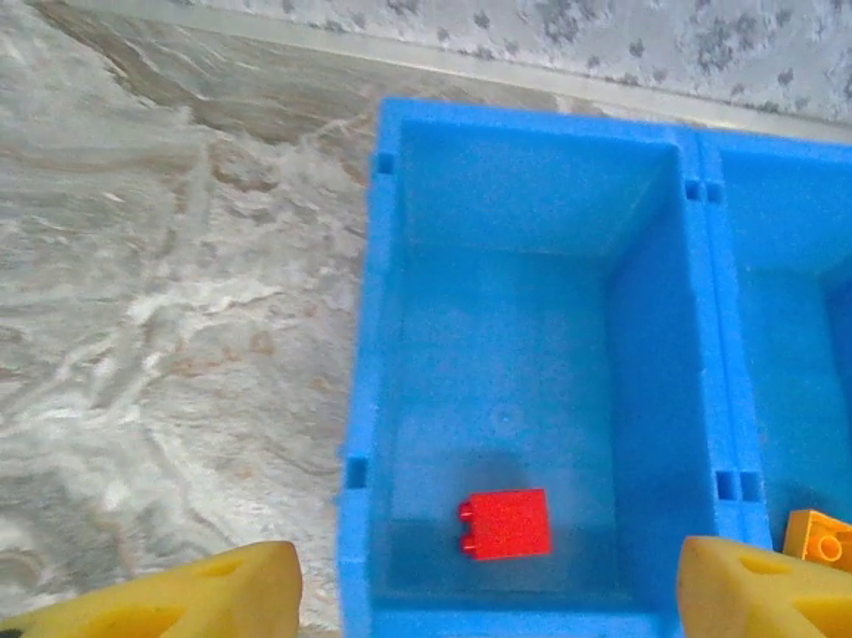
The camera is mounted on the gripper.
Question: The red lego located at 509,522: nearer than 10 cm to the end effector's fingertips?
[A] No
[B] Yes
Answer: A

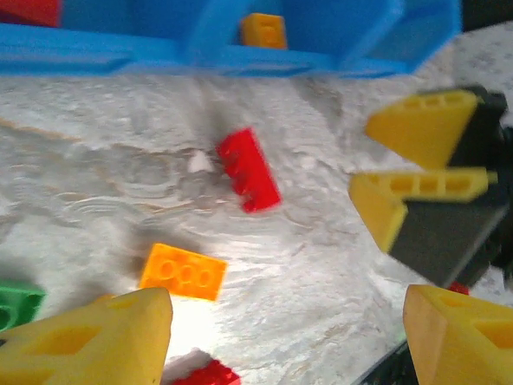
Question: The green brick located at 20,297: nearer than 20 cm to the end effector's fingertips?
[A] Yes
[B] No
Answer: A

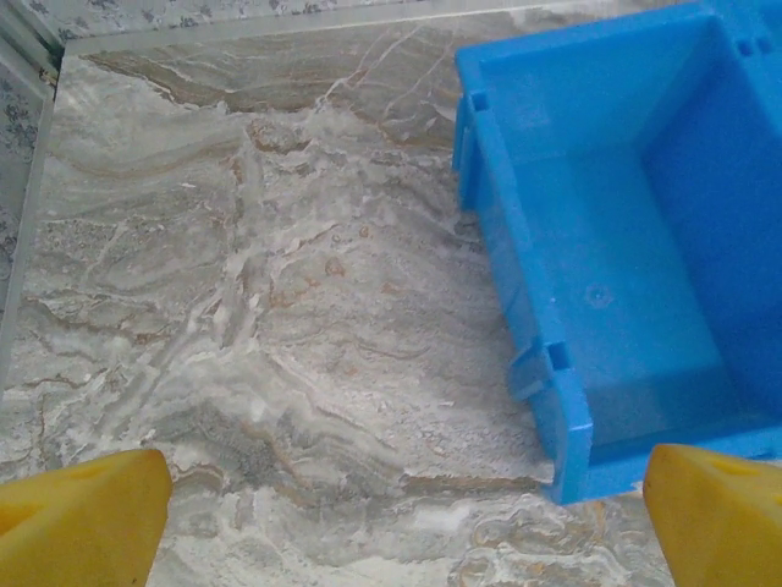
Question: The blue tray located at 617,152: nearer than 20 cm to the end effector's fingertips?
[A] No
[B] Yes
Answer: A

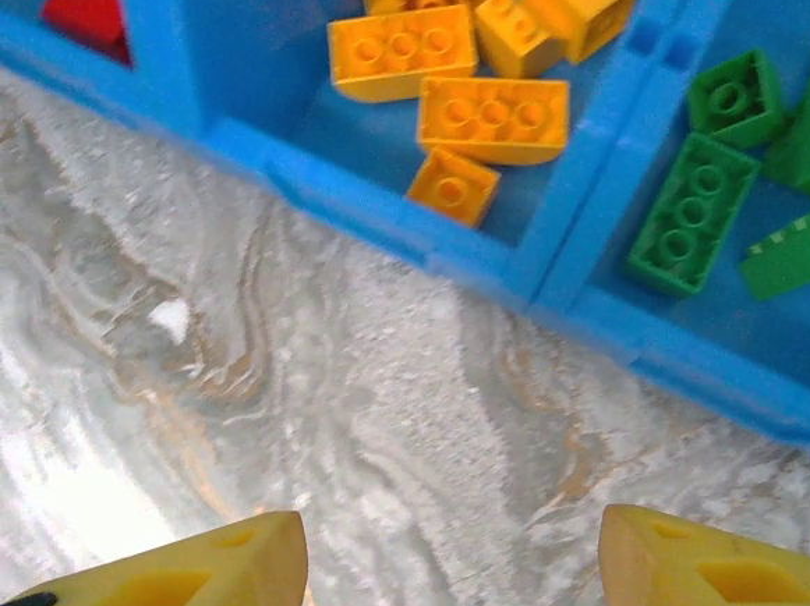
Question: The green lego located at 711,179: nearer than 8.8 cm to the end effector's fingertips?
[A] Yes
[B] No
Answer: B

